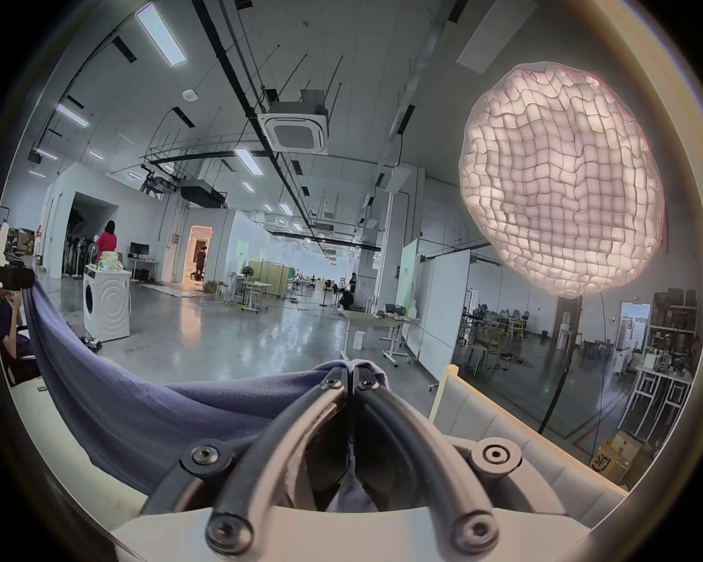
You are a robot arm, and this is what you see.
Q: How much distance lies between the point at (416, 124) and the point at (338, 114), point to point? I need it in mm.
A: 1824 millimetres
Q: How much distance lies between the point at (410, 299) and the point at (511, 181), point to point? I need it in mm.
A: 3092 millimetres
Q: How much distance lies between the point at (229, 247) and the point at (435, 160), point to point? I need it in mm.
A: 6790 millimetres
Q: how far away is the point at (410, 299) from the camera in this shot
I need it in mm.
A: 3517 millimetres
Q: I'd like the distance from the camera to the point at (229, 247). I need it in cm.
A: 591.8 centimetres
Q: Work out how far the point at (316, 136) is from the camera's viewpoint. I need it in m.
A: 2.605 metres
